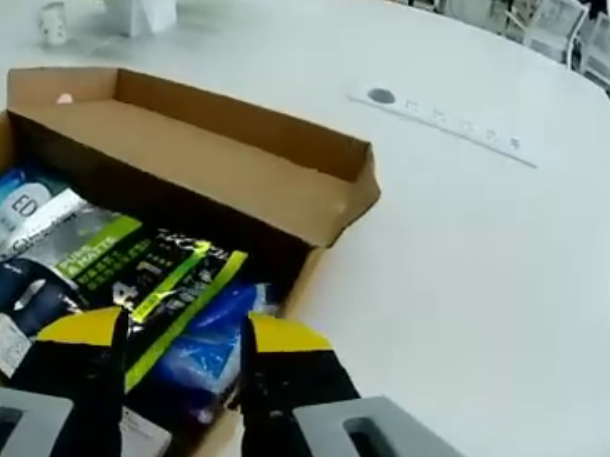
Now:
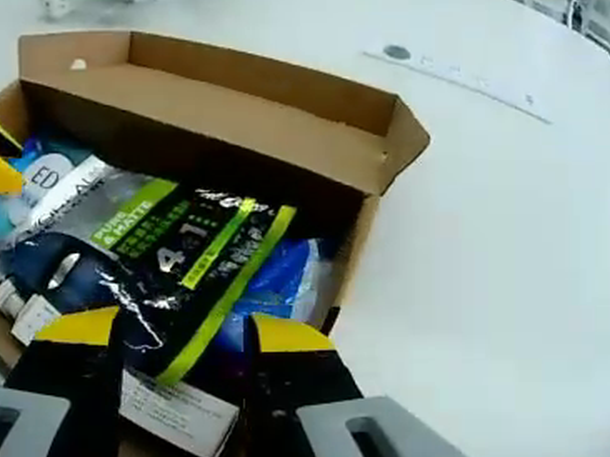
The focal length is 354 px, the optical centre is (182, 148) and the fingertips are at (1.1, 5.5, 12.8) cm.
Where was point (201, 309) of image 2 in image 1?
[145, 341]
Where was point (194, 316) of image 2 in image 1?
[138, 347]
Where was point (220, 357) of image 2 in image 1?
[157, 386]
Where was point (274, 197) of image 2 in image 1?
[228, 242]
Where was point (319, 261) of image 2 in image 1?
[265, 304]
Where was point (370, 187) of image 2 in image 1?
[318, 239]
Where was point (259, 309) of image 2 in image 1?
[201, 345]
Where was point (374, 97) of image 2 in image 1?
[346, 144]
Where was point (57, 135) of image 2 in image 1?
[39, 166]
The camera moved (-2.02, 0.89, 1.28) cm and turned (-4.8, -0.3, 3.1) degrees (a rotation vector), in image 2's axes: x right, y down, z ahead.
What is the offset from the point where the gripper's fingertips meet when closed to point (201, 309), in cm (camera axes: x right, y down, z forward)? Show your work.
Match in image 1: (145, 341)
Lens distortion: too large to triangulate
Depth by eye ≈ 14.4 cm
Right of the camera ≈ 0.8 cm
Down from the camera ≈ 7.0 cm
From the fingertips = (right, down, depth) - fingertips = (0.8, 7.0, 14.4) - (1.1, 5.5, 12.8) = (-0.3, 1.5, 1.6) cm
Would the fingertips close on that exact spot? no
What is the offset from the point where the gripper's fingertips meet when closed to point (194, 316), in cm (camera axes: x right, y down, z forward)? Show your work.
Match in image 1: (138, 347)
Lens distortion: too large to triangulate
Depth by eye ≈ 14.1 cm
Right of the camera ≈ 0.5 cm
Down from the camera ≈ 7.2 cm
From the fingertips = (right, down, depth) - fingertips = (0.5, 7.2, 14.1) - (1.1, 5.5, 12.8) = (-0.6, 1.7, 1.3) cm
Would the fingertips close on that exact spot? maybe
